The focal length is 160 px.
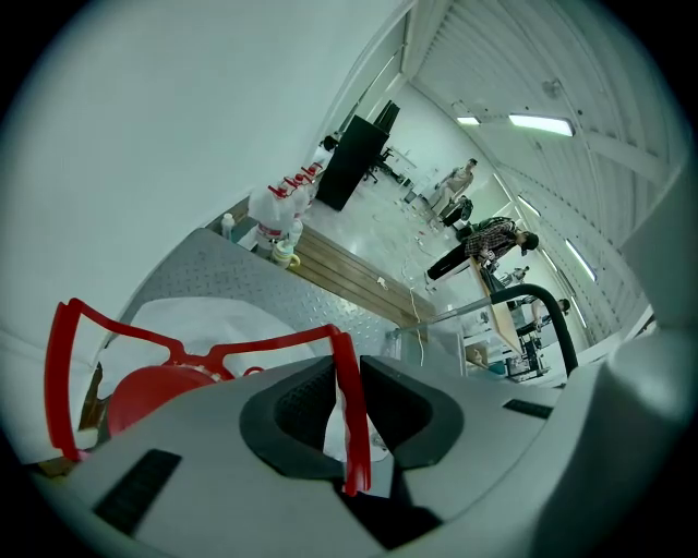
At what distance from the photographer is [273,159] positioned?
2.739ft

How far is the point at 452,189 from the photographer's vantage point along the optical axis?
3.232 meters

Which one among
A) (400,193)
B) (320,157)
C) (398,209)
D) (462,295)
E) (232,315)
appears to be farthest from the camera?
(400,193)

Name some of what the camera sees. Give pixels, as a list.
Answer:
- thin red carry handle (274, 344)
- red cap (153, 393)

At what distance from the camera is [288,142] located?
0.853 m

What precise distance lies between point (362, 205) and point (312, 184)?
137.9cm

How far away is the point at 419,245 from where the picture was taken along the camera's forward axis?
276.7 centimetres

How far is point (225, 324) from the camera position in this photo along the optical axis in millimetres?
456

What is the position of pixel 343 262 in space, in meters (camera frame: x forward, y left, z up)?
(1.414, 0.027, 0.131)

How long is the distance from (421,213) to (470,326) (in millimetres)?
3177

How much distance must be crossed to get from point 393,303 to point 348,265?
0.536 metres

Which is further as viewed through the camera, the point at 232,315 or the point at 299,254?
the point at 299,254

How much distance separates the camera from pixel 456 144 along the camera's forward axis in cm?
329.9

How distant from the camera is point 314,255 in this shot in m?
1.286

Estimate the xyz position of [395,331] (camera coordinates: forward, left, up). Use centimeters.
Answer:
(75.6, -23.8, -26.5)

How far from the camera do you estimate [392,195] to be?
140.66 inches

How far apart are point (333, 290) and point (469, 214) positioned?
512.6cm

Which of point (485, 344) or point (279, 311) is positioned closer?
point (279, 311)
